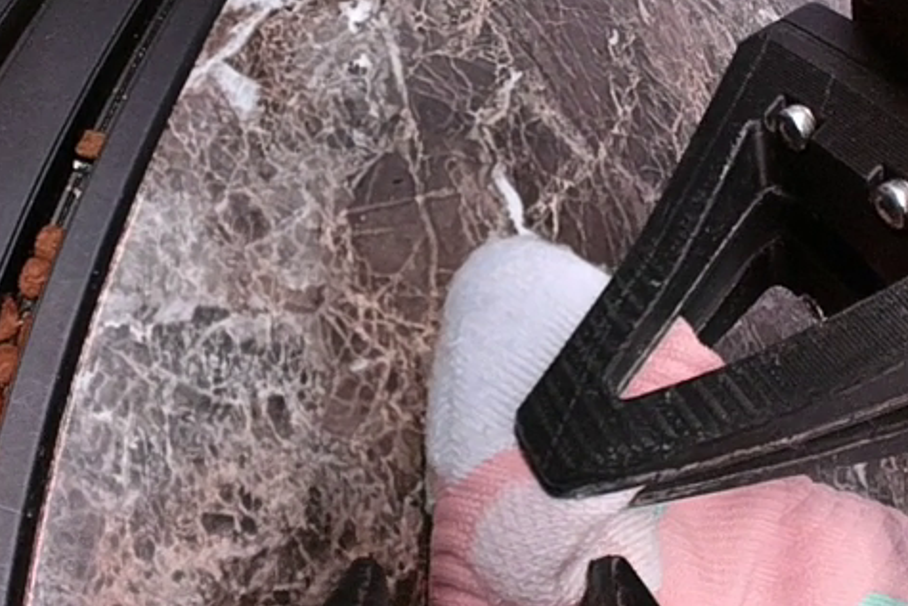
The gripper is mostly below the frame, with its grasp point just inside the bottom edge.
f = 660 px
Input: you need to point at the pink sock at (794, 601) - up or down in your camera picture?
Output: Down.
Input: How far must you still advance to be level with the pink sock at (794, 601), in centimetres?
Output: About 1.3 cm.
Input: Quick one: is the pink sock at (794, 601) leftward of the tool tip? Answer yes or no.
Output: No.
